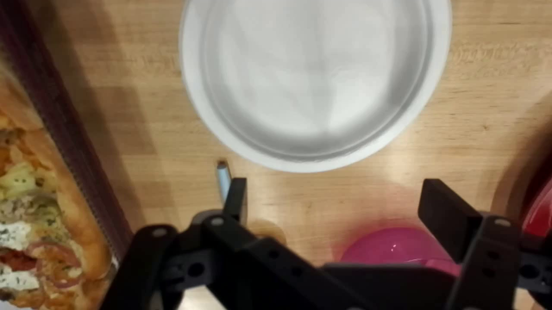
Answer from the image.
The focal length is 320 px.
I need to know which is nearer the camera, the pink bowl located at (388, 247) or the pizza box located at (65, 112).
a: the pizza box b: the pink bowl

a: the pizza box

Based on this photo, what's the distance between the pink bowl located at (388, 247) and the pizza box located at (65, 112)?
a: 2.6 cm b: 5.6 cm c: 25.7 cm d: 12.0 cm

c: 25.7 cm

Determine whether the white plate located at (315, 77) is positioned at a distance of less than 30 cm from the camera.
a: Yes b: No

a: Yes

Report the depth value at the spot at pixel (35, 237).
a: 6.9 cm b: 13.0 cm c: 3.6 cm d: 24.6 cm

d: 24.6 cm

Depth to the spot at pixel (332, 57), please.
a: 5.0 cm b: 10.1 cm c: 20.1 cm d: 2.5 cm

c: 20.1 cm

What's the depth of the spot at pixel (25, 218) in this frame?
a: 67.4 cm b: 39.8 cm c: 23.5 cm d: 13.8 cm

c: 23.5 cm

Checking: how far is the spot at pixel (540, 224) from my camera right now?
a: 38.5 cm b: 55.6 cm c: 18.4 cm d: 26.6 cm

d: 26.6 cm

